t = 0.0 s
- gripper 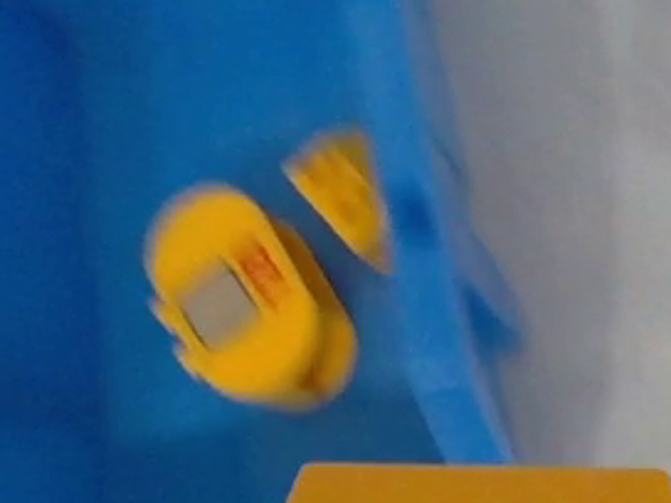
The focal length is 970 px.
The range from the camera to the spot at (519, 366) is 11.0 inches.
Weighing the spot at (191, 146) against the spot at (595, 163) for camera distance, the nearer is the spot at (595, 163).
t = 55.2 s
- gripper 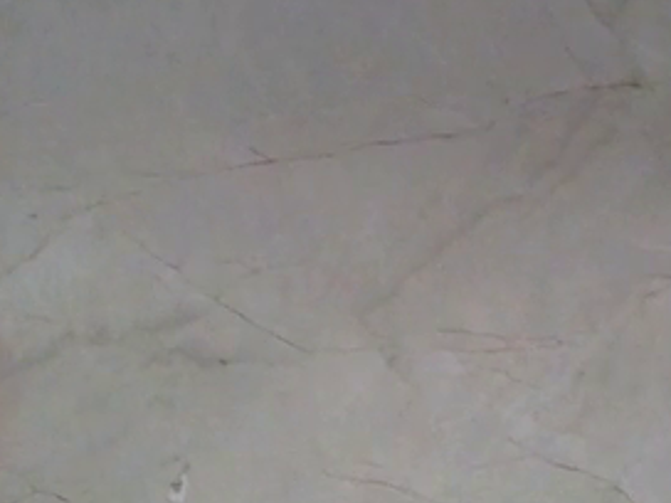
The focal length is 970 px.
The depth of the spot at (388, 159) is 9.7 inches.
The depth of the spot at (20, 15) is 11.6 inches.
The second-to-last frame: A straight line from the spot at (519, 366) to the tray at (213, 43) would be 6.0 inches long.
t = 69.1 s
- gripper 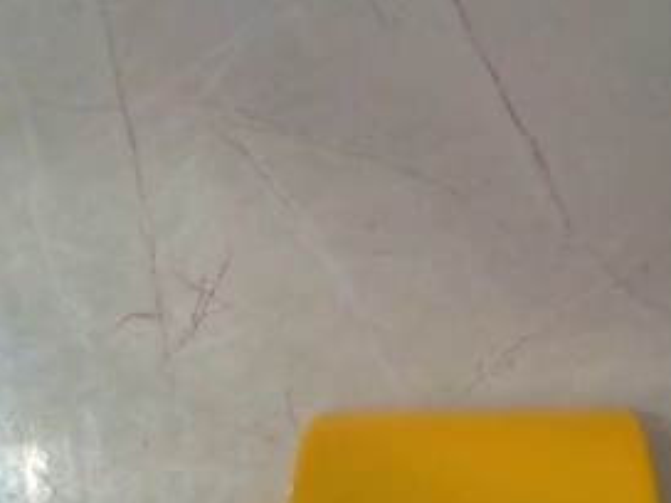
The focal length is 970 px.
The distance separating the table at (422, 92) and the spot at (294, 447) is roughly 1.6 inches.
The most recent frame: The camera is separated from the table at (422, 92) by 4.2 inches.
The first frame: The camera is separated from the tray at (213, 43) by 13.4 inches.
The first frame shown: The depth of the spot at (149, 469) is 12.1 inches.
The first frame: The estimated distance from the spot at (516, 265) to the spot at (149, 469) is 5.2 inches.
